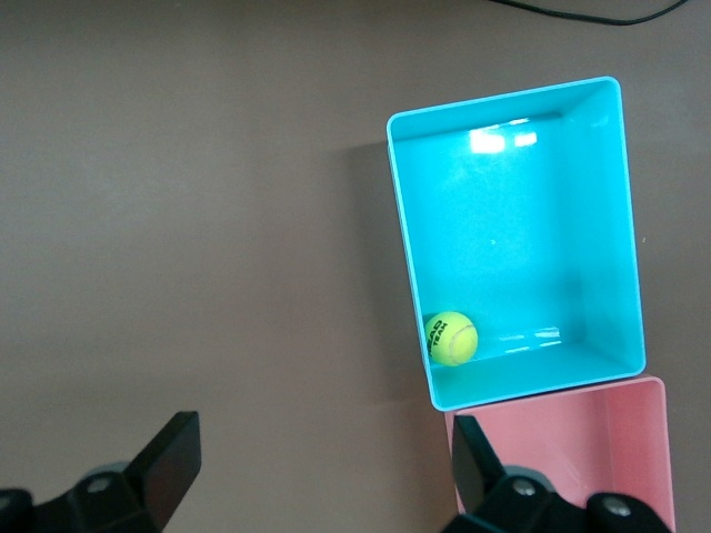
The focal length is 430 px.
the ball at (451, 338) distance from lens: 19.7 inches
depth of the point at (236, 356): 21.9 inches
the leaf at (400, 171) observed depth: not visible
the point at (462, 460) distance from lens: 5.2 inches
